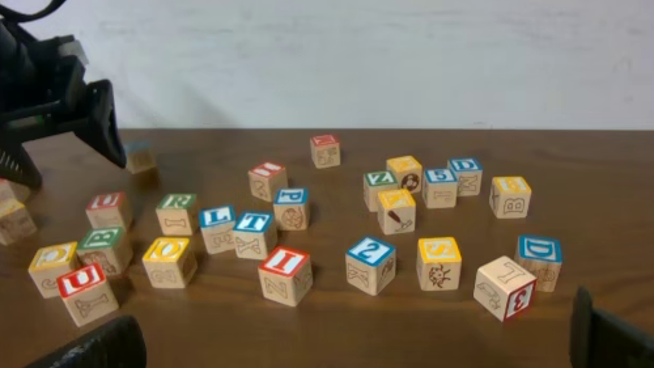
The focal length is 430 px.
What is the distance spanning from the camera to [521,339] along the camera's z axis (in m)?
0.280

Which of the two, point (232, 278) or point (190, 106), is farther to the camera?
point (190, 106)

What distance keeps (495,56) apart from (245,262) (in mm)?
410

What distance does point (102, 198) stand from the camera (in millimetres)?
431

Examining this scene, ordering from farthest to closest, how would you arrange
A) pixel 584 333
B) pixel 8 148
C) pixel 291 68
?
pixel 291 68, pixel 8 148, pixel 584 333

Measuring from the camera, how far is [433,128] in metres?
0.601

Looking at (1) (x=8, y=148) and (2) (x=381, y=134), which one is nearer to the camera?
(1) (x=8, y=148)

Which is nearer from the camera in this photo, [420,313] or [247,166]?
[420,313]

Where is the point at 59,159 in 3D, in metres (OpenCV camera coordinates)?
(-0.362, -0.033, 0.599)

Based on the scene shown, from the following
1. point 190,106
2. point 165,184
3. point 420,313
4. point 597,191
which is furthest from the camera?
point 190,106

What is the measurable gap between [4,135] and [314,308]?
0.871 feet

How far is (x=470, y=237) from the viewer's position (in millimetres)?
382

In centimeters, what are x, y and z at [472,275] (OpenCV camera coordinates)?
(12.0, 7.5, 33.9)

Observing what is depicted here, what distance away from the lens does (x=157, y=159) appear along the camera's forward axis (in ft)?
1.895

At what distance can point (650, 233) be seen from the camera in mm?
366

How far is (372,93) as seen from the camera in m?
0.594

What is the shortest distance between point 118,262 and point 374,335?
0.226 m

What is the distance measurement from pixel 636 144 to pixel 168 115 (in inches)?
25.75

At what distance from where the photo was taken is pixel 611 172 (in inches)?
18.31

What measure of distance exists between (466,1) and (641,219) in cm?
31.8

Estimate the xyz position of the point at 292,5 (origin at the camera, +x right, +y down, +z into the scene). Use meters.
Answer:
(-0.043, -0.227, 0.553)

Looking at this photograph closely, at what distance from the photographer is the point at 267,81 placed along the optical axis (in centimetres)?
61.0

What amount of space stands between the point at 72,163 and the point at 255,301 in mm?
394
